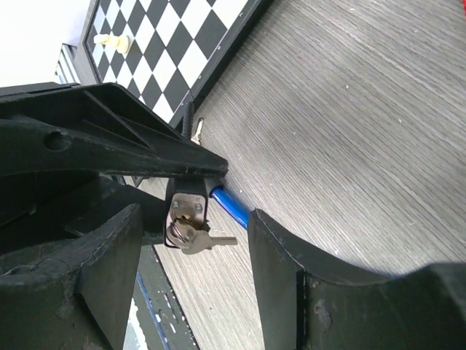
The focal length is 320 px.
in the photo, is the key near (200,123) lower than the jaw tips No.
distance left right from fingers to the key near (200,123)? Probably 0.2 centimetres to the right.
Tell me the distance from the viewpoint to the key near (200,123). Roughly 34.9 centimetres from the viewpoint.
